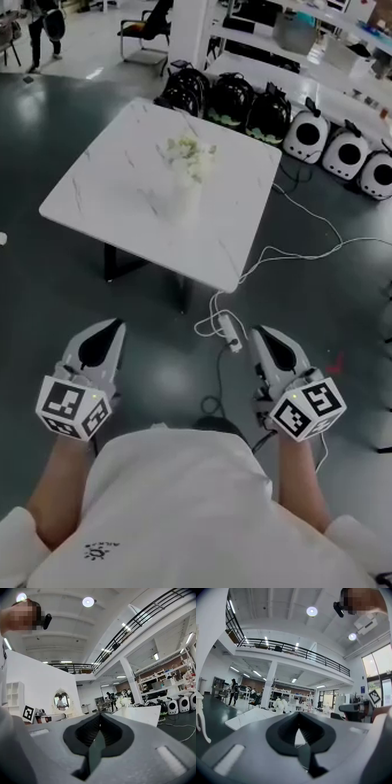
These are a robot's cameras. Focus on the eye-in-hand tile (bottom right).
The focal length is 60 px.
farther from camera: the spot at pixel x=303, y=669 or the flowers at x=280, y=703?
spot at pixel x=303, y=669
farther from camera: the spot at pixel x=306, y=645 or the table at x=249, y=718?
spot at pixel x=306, y=645
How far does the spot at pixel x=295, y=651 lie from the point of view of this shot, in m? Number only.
2.966
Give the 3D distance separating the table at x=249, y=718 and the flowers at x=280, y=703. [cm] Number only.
47.3
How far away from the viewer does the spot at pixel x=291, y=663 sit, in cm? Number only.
242.6
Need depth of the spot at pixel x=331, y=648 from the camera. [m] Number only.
3.484
